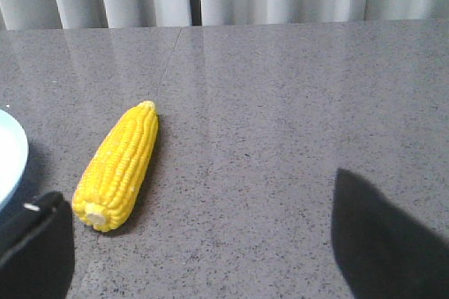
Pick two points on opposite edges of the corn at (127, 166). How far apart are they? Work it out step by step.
True span ≈ 4.9 cm
Edge pixels: (96, 151), (144, 175)
Apparent span = √((144 − 96)² + (175 − 151)²) = 54 px
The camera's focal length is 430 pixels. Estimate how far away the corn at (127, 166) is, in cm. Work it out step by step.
Distance = focal length × true span ÷ apparent span = 430 × 4.9 ÷ 54 = 39.0 cm
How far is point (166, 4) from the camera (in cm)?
76.8
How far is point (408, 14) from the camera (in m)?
0.73
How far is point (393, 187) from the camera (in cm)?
39.5
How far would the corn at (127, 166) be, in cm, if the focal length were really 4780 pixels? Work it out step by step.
Distance = focal length × true span ÷ apparent span = 4780 × 4.9 ÷ 54 = 433.7 cm
